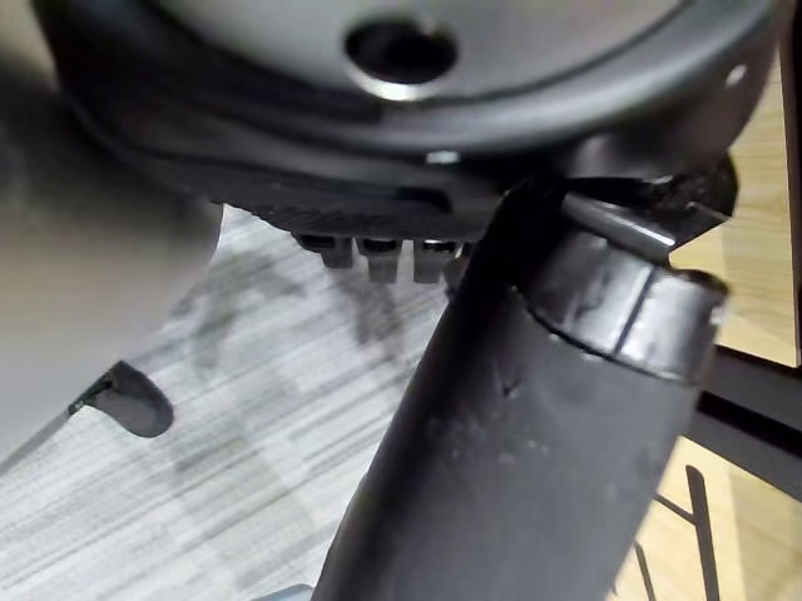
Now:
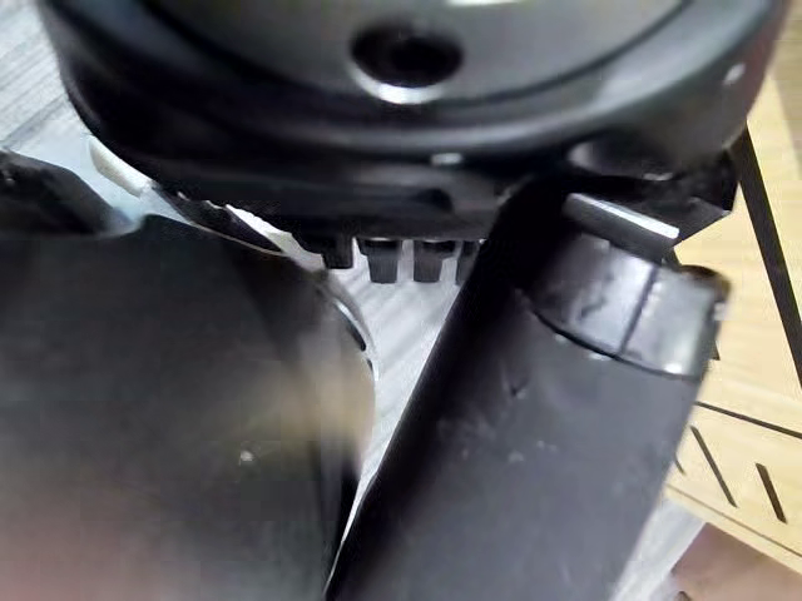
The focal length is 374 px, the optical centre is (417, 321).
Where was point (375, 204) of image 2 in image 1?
on the gripper
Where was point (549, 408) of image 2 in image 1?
moved
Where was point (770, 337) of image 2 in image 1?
out of view
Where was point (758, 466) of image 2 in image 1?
out of view
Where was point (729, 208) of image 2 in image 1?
on the gripper
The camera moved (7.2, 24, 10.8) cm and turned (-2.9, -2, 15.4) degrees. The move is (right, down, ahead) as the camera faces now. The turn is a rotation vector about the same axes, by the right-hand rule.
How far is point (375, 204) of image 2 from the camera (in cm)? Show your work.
Same point in image 1: it moves with the camera, so can't triangulate
Depth ≈ 5.9 cm
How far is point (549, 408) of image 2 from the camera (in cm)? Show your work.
Same point in image 1: it moved, so can't triangulate
Depth ≈ 4.5 cm
